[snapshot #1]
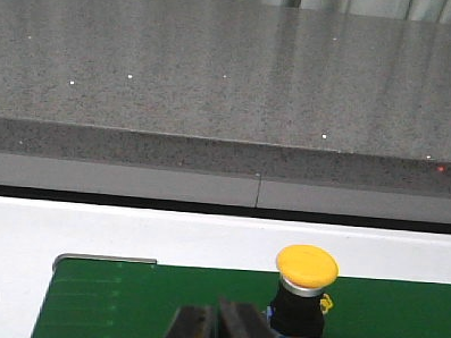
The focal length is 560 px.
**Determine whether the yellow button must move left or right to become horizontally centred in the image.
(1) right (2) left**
(2) left

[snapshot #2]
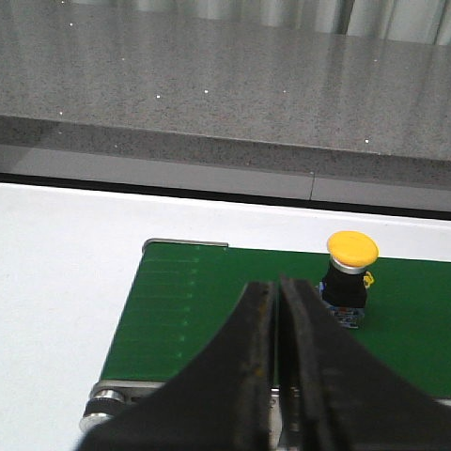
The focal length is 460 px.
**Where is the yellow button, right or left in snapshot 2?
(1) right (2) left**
(1) right

